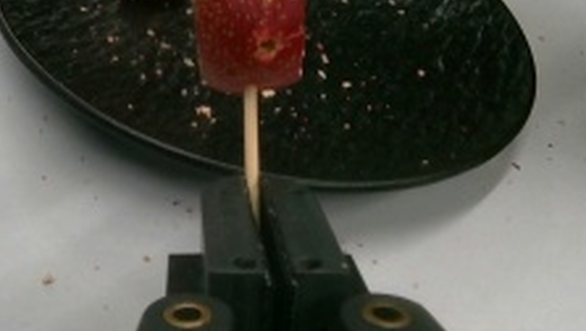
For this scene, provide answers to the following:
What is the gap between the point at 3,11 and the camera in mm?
170

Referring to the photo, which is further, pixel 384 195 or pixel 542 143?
pixel 542 143

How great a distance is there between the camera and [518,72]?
23.1cm

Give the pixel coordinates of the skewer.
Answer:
(248, 145)

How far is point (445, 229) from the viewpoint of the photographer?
193mm

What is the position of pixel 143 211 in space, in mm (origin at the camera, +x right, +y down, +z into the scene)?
(-44, 14, 162)

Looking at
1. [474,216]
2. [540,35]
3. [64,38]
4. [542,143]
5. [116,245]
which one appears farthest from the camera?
[540,35]

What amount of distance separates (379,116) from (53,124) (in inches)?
4.32

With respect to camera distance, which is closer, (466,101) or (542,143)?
(466,101)

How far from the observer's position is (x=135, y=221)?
0.522 ft

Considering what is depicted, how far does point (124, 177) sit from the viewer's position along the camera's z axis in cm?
16.9

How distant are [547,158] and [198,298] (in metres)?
0.194

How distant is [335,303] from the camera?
78 mm

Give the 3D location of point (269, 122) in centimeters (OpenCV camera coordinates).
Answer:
(-0.8, -1.4, 18.8)

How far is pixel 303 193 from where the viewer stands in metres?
0.101

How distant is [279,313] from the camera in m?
0.082

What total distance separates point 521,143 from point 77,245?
0.173 metres

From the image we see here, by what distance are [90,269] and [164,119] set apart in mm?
49
